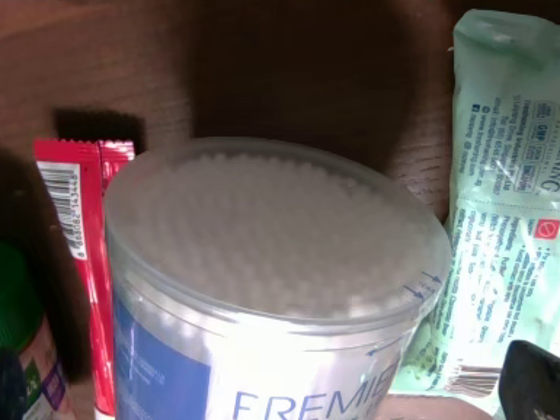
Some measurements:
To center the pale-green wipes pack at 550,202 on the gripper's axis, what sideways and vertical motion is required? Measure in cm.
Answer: 7.0 centimeters to the right, 2.8 centimeters up
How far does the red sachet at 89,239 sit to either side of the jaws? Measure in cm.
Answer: 5.5 centimeters to the left
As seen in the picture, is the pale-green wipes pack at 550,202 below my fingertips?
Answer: no
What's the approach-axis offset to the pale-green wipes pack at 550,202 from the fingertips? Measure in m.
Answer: 0.030 meters
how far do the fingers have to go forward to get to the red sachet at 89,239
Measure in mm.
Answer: 67 millimeters
